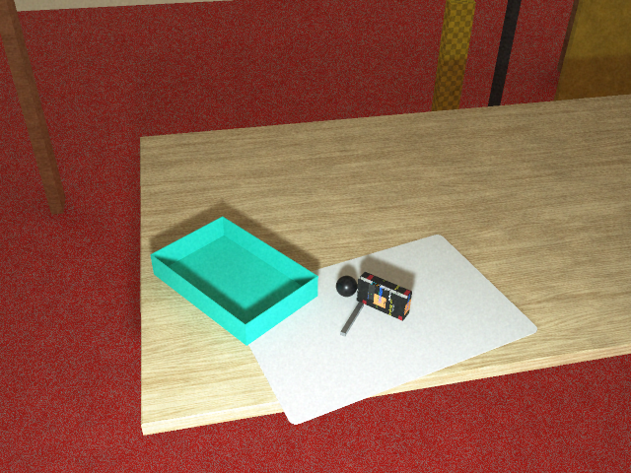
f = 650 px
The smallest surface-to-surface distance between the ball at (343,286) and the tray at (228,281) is 3.3 centimeters.
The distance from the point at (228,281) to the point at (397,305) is 32.6 centimeters.
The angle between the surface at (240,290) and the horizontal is 0 deg.
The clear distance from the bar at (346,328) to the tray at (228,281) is 7.8 centimeters.
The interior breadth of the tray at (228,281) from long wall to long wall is 17.3 centimeters.
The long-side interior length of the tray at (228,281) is 26.5 centimeters.
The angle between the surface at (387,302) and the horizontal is 90 deg.
